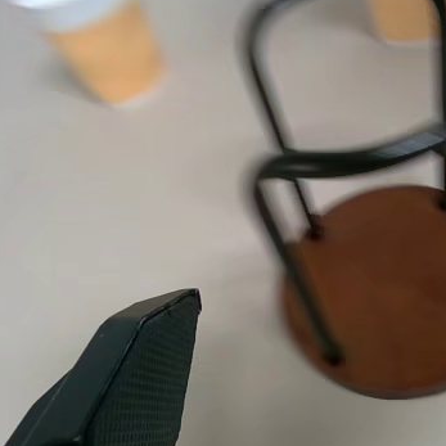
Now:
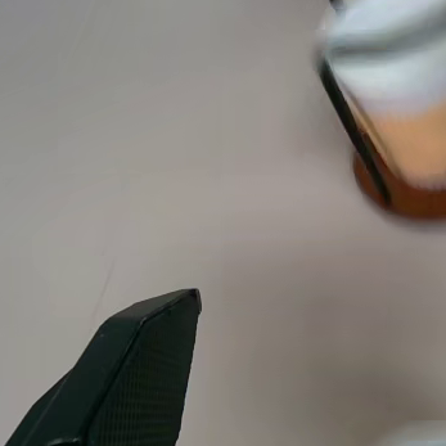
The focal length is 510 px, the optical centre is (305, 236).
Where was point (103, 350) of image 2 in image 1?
on the gripper
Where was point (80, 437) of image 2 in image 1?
on the gripper
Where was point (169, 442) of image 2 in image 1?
on the gripper
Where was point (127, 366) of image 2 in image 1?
on the gripper
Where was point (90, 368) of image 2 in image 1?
on the gripper
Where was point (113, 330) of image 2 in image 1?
on the gripper
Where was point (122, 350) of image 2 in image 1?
on the gripper
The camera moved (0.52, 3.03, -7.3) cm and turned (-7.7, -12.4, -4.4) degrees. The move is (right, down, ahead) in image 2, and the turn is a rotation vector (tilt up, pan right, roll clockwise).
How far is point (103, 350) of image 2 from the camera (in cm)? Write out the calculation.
In image 1: it moves with the camera, so can't triangulate
Depth ≈ 7.1 cm
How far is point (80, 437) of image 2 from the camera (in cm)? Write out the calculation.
In image 1: it moves with the camera, so can't triangulate
Depth ≈ 5.8 cm
